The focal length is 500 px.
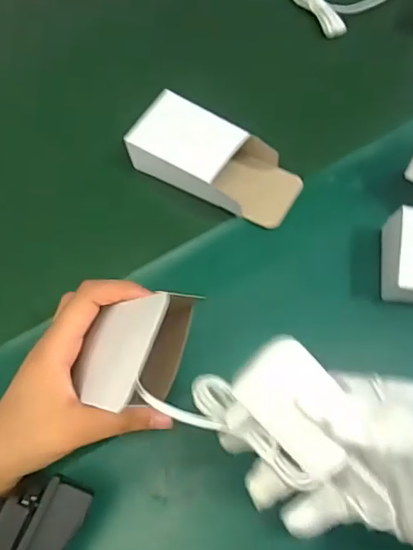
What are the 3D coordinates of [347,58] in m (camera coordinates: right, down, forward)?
(0.147, -0.226, 0.511)

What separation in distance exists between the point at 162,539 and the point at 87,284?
0.183 m

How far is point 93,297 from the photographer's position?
0.300 metres

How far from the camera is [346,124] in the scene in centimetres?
51.0

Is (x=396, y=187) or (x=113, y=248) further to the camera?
(x=113, y=248)

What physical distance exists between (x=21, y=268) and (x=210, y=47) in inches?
13.38

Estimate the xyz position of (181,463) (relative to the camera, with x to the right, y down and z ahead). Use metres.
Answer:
(-0.018, 0.133, 0.357)

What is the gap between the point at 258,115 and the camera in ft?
1.857

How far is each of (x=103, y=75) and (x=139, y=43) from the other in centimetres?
5.7

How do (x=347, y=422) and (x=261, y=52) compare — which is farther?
(x=261, y=52)

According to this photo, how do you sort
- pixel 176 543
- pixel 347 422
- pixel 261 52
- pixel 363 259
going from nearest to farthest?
pixel 347 422, pixel 176 543, pixel 363 259, pixel 261 52

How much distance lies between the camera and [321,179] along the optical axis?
0.446 m

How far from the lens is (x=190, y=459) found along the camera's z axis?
35.6cm

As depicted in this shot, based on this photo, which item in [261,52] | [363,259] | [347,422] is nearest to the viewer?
[347,422]

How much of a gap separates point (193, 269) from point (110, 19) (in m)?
0.343

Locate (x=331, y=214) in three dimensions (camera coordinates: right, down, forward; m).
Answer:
(0.107, -0.052, 0.427)

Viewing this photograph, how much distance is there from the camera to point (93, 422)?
0.951 feet

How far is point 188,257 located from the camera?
429mm

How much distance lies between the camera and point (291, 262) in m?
0.426

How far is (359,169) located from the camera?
1.474 ft

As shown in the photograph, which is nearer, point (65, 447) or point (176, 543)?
point (65, 447)

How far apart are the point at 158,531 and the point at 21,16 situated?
1.762 ft

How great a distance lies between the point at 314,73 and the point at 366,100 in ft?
0.230
